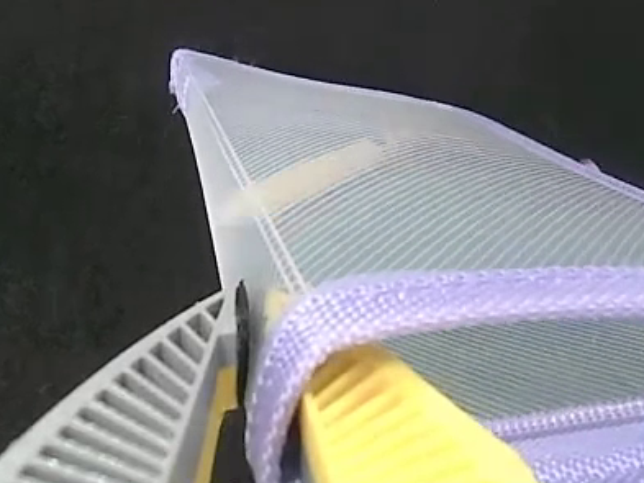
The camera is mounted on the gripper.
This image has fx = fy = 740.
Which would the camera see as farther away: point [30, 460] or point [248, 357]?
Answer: Point [248, 357].
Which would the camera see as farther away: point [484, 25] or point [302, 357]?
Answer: Point [484, 25].
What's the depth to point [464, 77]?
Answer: 291 mm.
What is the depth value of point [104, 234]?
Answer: 266 mm.
